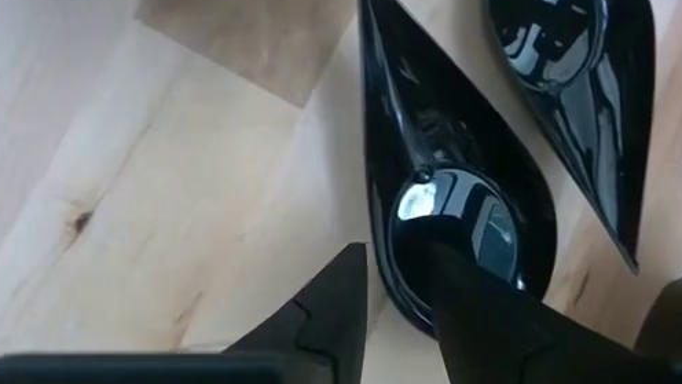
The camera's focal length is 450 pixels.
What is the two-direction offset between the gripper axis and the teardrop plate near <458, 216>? You'd go 0.6 inches to the right and 0.4 inches up.
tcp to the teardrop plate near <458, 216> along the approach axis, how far That'd be 0.2 inches.
